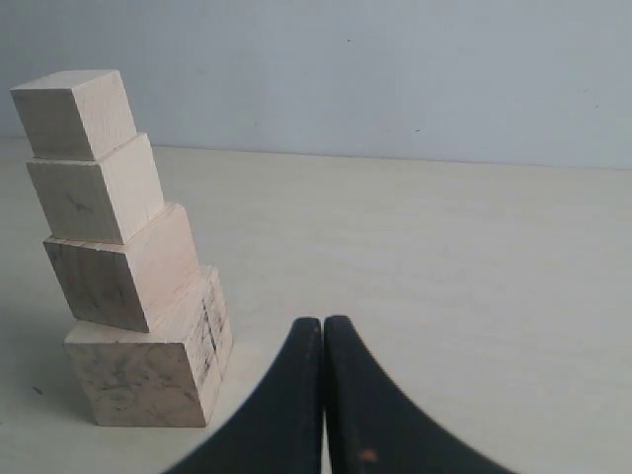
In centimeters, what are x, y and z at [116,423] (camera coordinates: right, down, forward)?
(-13.8, 14.3, 34.1)

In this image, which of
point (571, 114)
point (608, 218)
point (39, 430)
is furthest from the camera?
point (571, 114)

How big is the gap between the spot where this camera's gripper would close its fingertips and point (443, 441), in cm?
5.5

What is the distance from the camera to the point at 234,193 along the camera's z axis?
0.648 meters

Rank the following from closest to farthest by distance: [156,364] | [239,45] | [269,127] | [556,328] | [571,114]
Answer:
[156,364] < [556,328] < [571,114] < [239,45] < [269,127]

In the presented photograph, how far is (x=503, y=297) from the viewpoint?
42.3cm

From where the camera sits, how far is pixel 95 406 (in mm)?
334

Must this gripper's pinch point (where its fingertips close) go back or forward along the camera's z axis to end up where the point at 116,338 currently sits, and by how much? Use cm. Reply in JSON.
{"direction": "forward", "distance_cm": 18.4}

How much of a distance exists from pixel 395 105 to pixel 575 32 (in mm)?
220

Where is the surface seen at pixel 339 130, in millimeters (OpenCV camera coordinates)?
(36, -126, 705)

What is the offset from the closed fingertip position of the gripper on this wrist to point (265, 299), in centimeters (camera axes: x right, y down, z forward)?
(-4.7, 4.2, 32.9)

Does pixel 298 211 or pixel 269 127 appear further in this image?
pixel 269 127

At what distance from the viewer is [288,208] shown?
0.597 metres

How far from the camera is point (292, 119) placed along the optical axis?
720mm

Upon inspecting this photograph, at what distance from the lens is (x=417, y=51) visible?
0.616m

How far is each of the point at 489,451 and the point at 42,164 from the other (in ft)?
1.015

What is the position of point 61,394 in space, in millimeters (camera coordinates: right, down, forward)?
(-192, 134, 373)

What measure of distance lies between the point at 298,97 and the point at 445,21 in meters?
0.221

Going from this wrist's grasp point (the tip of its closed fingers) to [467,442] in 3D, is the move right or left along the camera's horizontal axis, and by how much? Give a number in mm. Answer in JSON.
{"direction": "right", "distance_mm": 95}

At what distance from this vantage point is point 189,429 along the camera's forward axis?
336 mm

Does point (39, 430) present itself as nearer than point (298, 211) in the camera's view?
Yes

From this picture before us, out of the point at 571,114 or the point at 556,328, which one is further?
the point at 571,114

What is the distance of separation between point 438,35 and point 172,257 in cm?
44.9

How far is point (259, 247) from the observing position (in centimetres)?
52.8

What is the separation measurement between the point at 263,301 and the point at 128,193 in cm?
19.7

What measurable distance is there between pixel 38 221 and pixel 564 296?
1.985 ft

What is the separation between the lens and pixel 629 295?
0.413 meters
